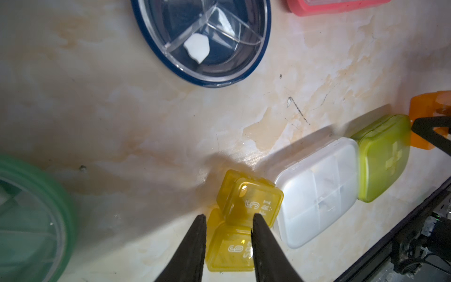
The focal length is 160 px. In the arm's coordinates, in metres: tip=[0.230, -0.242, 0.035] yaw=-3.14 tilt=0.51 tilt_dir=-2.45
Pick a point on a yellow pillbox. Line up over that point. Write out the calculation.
Yellow pillbox: at (229, 251)
Going straight down, the gripper lands at: (224, 223)
Offset right in the image ≈ 0.002 m
Offset up in the image ≈ -0.017 m
Image right, in the arm's axes = (cos(yaw), sin(yaw)) = (cos(-3.14), sin(-3.14)) = (-1.000, -0.002)
Image up, in the arm's axes = (-sin(yaw), cos(yaw)) = (0.002, -1.000)
Move = offset right * image right + offset up * image up = 0.002 * (-1.000, -0.002) + (-0.017) * (0.002, -1.000) = (-0.002, 0.017) m
New position = tip + move = (0.230, -0.242) + (-0.002, 0.017) = (0.228, -0.225) m
Length of the move = sqrt((-0.002)^2 + 0.017^2) = 0.017 m
Lined up already (within 0.02 m)? 0.017 < 0.02, so yes
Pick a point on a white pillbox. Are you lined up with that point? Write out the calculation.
White pillbox: at (315, 193)
Going straight down, the gripper lands at: (224, 223)
Offset right in the image ≈ 0.082 m
Offset up in the image ≈ 0.002 m
Image right, in the arm's axes = (cos(yaw), sin(yaw)) = (cos(-3.14), sin(-3.14)) = (-1.000, -0.002)
Image up, in the arm's axes = (-sin(yaw), cos(yaw)) = (0.002, -1.000)
Move = offset right * image right + offset up * image up = 0.082 * (-1.000, -0.002) + 0.002 * (0.002, -1.000) = (-0.082, -0.002) m
New position = tip + move = (0.230, -0.242) + (-0.082, -0.002) = (0.148, -0.244) m
Length of the move = sqrt((-0.082)^2 + (-0.002)^2) = 0.082 m
Lined up (within 0.02 m)? 0.082 >= 0.02, so no
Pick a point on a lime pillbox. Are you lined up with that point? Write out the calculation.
Lime pillbox: at (383, 156)
Going straight down, the gripper lands at: (224, 223)
Offset right in the image ≈ 0.178 m
Offset up in the image ≈ 0.021 m
Image right, in the arm's axes = (cos(yaw), sin(yaw)) = (cos(-3.14), sin(-3.14)) = (-1.000, -0.002)
Image up, in the arm's axes = (-sin(yaw), cos(yaw)) = (0.002, -1.000)
Move = offset right * image right + offset up * image up = 0.178 * (-1.000, -0.002) + 0.021 * (0.002, -1.000) = (-0.178, -0.021) m
New position = tip + move = (0.230, -0.242) + (-0.178, -0.021) = (0.052, -0.263) m
Length of the move = sqrt((-0.178)^2 + (-0.021)^2) = 0.179 m
Lined up (within 0.02 m)? 0.179 >= 0.02, so no
